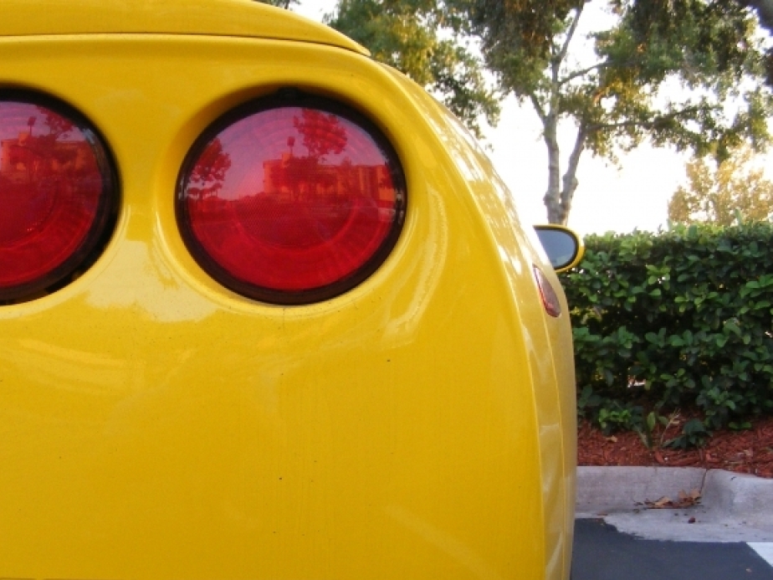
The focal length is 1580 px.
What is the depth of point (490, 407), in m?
1.056
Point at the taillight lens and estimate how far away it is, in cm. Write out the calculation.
Location: (290, 199)
Edge pixels: (176, 210), (404, 188)
Span in the image = √((404 - 176)² + (210 - 188)²) = 229 px
Real span ≈ 15.7 cm
Depth = focal length · real span / span in the image = 1580 · 15.7 / 229 = 108.3 cm
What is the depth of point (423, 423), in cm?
105.0
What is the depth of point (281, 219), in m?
1.092
